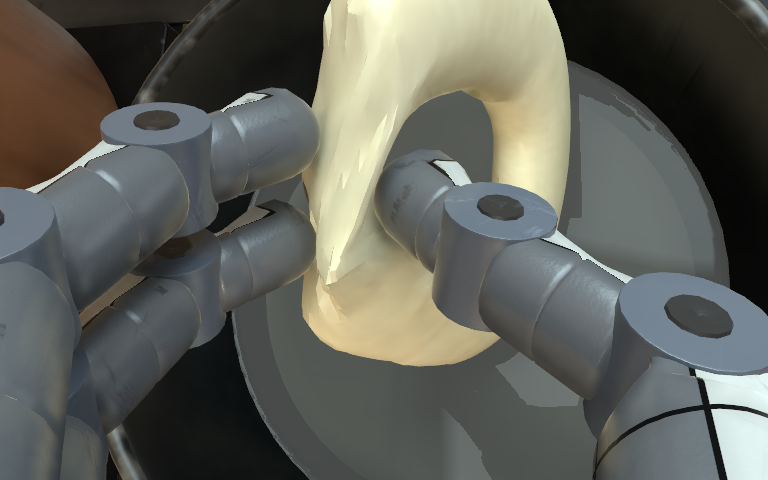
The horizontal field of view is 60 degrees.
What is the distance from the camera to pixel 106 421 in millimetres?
93

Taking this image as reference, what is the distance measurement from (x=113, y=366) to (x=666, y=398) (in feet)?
0.235

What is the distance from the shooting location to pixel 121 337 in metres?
0.095

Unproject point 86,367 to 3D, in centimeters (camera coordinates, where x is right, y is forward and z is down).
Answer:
(-3.9, 8.7, 1.7)

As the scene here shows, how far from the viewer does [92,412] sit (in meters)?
0.089

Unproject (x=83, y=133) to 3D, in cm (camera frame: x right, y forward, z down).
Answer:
(-10.9, 24.0, -3.9)

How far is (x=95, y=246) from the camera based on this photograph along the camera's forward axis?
81mm

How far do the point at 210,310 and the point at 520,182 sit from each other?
0.296 feet

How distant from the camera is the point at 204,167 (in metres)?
0.101

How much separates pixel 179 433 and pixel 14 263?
13.6 cm

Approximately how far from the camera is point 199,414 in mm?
203

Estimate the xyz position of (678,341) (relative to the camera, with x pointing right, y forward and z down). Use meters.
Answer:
(0.036, 0.081, 0.012)

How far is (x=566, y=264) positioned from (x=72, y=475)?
2.70 inches

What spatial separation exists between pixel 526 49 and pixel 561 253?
0.070 metres

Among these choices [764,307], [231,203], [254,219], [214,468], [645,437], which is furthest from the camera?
[231,203]

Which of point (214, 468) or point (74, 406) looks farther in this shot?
point (214, 468)

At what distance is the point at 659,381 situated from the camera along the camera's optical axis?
7.5cm

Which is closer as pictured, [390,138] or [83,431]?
[83,431]

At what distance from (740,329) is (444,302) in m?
0.044

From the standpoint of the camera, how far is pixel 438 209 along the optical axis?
11.1cm

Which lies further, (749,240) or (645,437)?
(749,240)

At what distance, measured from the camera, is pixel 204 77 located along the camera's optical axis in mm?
203

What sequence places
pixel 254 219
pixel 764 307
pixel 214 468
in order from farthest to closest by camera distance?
1. pixel 214 468
2. pixel 764 307
3. pixel 254 219
